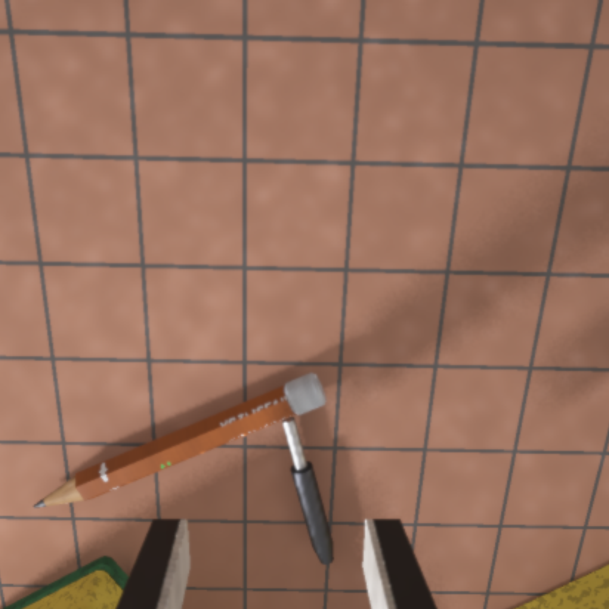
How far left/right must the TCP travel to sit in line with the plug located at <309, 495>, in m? right 0.01 meters
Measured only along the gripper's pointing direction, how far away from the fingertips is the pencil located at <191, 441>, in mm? ~19 millimeters
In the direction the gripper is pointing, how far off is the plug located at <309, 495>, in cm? ~2 centimeters
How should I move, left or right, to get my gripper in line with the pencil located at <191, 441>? left
